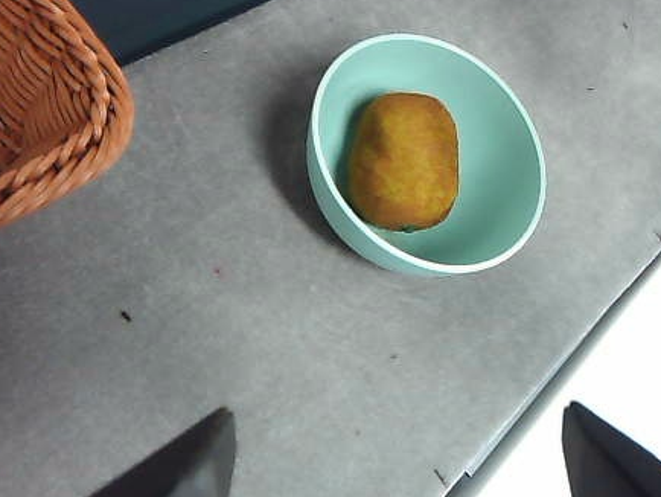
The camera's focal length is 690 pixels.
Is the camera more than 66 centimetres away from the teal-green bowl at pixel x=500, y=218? no
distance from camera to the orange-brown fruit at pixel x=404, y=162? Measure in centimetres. It's about 32.1 centimetres away.
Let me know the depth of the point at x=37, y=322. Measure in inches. It's roughly 11.3 inches from the lens.
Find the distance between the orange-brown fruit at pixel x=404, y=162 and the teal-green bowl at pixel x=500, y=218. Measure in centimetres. They're about 5.8 centimetres apart.
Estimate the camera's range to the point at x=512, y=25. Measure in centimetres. Looks like 43.9 centimetres.
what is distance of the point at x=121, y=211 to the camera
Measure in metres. It's roughly 0.313 metres from the lens.
